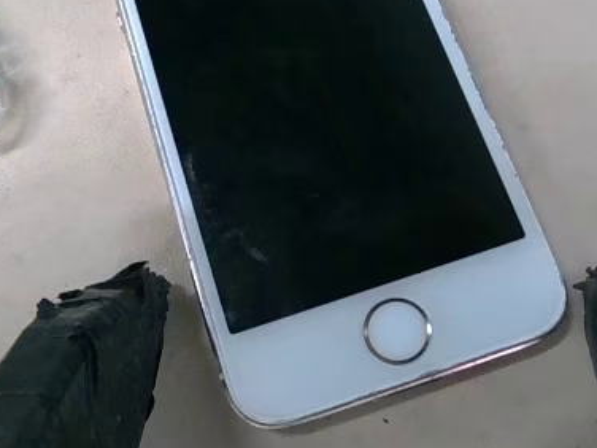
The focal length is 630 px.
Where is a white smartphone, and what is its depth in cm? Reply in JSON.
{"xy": [370, 256], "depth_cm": 9.9}
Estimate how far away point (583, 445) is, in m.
0.096
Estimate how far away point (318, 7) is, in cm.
11.4
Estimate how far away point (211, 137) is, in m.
0.107
